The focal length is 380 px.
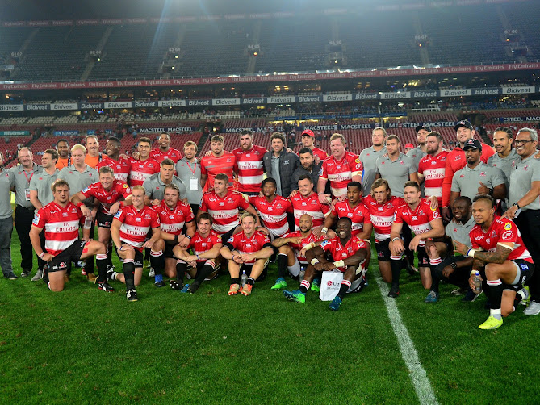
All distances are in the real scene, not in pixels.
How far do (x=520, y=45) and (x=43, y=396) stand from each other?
47386 mm

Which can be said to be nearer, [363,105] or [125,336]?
[125,336]

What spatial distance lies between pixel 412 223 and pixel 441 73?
3380 centimetres

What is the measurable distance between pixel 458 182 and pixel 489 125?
33.7 metres

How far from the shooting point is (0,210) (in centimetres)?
627

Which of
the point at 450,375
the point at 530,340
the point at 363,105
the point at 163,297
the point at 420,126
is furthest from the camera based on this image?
the point at 363,105

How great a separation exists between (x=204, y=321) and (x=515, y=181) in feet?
13.9

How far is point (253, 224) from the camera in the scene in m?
6.07

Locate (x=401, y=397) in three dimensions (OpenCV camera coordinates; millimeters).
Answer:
(1008, 1495, 2914)

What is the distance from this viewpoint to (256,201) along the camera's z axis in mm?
6805

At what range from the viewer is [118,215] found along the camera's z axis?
5986 millimetres

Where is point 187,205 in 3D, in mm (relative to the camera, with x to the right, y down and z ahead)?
(-1433, 50, 6530)

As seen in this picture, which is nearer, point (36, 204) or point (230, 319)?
point (230, 319)

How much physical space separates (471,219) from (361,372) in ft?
10.3

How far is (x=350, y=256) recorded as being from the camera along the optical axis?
545 cm

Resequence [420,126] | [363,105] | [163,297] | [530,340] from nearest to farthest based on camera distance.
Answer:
[530,340] → [163,297] → [420,126] → [363,105]

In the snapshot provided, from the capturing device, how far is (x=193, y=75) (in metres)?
40.4

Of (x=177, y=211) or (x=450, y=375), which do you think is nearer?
(x=450, y=375)

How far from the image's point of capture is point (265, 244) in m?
6.13

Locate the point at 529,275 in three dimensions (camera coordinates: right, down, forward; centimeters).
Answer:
(290, 82, 428)

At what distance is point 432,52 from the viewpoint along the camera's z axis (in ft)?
128

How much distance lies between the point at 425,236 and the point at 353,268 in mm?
1131

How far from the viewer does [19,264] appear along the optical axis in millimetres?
7472
